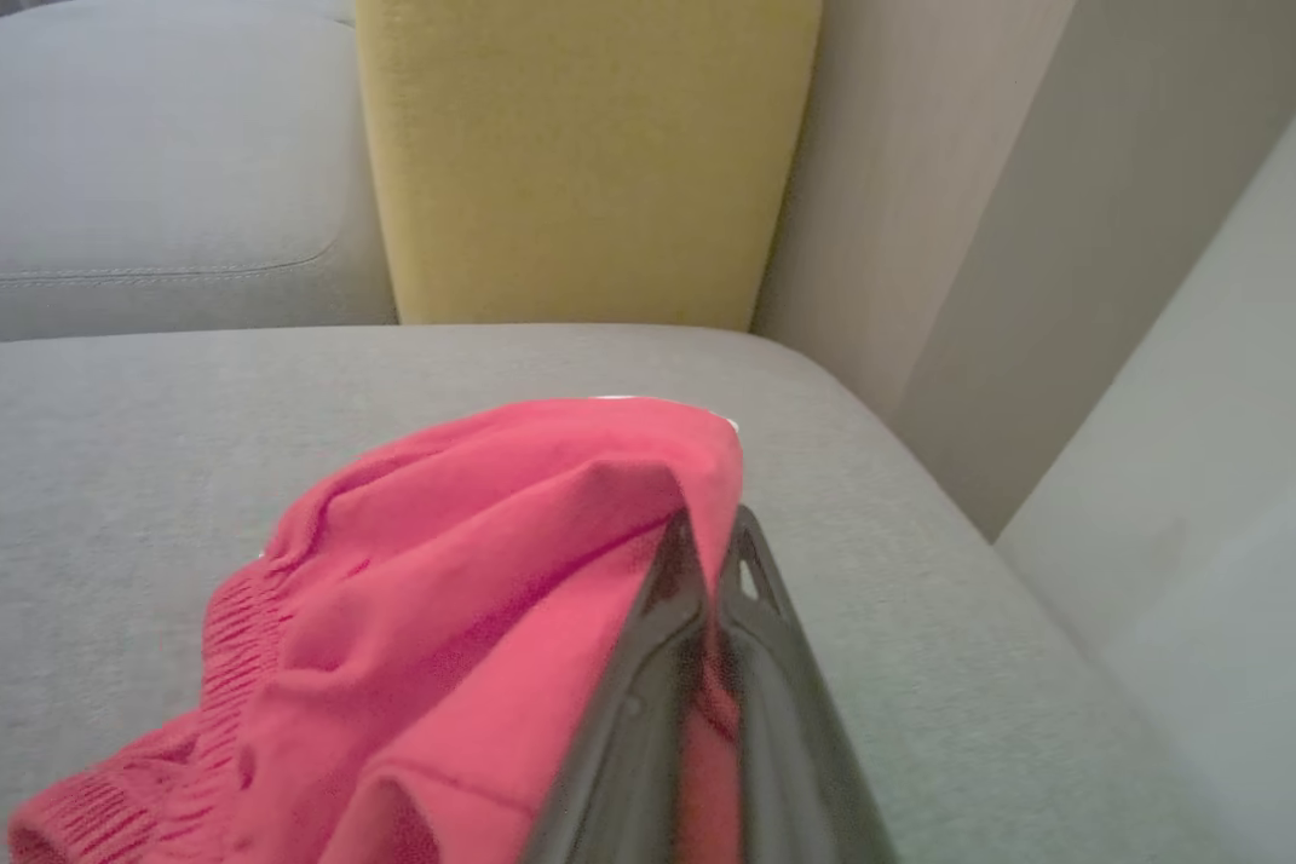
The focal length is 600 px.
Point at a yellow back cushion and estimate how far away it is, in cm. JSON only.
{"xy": [585, 150], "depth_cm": 39.3}
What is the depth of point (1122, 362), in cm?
46.6
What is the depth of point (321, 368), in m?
0.297
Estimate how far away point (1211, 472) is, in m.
0.412
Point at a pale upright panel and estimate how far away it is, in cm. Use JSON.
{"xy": [1201, 355], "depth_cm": 41.5}
